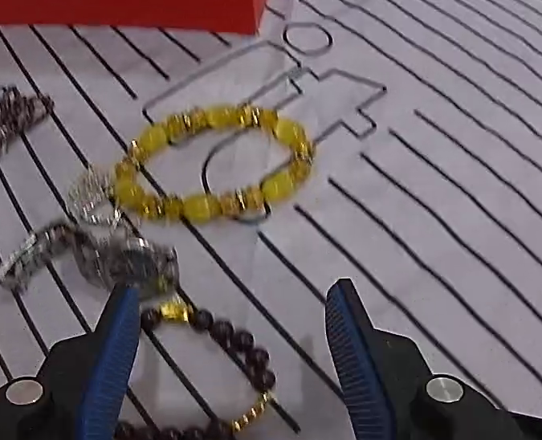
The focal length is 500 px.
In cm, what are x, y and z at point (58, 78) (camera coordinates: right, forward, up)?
(-11.0, 23.5, 7.3)

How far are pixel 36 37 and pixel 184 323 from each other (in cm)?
19.4

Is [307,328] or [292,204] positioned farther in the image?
[292,204]

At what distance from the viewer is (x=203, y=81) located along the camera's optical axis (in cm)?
23.0

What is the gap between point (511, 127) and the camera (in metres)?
0.213

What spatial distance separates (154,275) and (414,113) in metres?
0.134

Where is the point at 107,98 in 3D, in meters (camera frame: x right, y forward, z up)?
(-0.078, 0.226, 0.058)

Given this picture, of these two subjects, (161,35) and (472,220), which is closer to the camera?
(472,220)

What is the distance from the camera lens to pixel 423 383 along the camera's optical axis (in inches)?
3.18

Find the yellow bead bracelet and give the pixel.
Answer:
(217, 160)

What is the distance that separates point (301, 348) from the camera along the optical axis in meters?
0.170

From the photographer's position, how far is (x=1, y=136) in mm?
208

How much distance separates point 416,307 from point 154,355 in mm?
95

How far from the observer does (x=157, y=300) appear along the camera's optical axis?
0.179m

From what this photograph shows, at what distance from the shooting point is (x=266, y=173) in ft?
0.673

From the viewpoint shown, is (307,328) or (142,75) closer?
(307,328)

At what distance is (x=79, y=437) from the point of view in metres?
0.070

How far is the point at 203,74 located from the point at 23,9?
125mm
